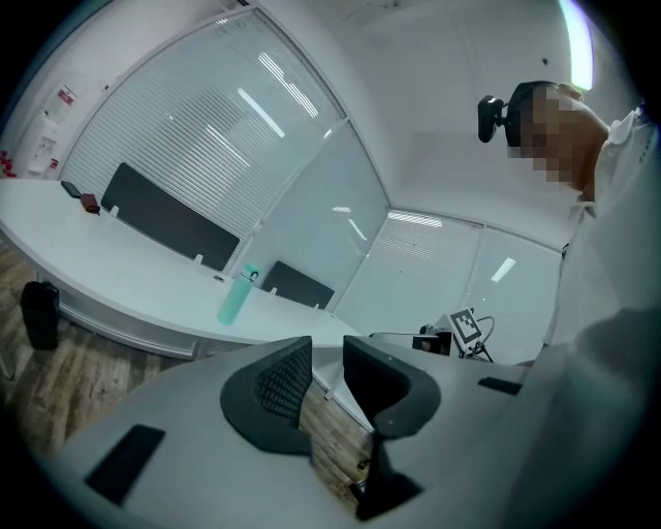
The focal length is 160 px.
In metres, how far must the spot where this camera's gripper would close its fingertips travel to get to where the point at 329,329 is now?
1.14

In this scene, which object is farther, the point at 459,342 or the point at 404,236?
the point at 404,236

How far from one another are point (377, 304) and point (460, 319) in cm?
146.7

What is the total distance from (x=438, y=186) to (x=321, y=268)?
73.68 inches

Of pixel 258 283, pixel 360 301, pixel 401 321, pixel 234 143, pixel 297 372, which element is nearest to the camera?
pixel 297 372

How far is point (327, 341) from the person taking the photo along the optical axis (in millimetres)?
879

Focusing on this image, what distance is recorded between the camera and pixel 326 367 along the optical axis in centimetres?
156.9

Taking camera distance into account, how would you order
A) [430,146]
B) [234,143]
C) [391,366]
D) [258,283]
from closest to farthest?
[391,366]
[234,143]
[258,283]
[430,146]

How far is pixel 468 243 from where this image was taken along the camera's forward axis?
1.29m

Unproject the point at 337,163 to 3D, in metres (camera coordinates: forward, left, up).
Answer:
(1.218, -0.071, 0.845)

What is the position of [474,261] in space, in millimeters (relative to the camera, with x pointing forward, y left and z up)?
(1197, -1420, -4)

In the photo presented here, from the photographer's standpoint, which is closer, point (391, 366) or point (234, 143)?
point (391, 366)

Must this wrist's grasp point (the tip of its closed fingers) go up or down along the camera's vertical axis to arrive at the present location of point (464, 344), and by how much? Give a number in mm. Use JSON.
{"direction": "down", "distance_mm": 70}

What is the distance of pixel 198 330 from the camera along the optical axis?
0.35 meters

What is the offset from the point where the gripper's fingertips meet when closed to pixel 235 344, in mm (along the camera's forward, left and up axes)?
(336, 322, -228)

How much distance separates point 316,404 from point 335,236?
163.4 cm

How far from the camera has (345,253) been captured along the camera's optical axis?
1641mm

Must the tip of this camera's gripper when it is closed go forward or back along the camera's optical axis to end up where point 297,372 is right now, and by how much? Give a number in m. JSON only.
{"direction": "back", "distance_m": 0.021}

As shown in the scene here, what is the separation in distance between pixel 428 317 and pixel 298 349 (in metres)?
1.58

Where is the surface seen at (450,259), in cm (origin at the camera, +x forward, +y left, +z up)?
(133.9, -122.6, 1.6)

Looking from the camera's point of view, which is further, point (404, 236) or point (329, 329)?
point (404, 236)

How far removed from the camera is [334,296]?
68.12 inches

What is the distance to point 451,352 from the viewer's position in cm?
17.2

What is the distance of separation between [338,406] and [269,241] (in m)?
1.72

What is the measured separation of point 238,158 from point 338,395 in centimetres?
215.9

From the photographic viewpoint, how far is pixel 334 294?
5.660 feet

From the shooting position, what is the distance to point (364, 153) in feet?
4.52
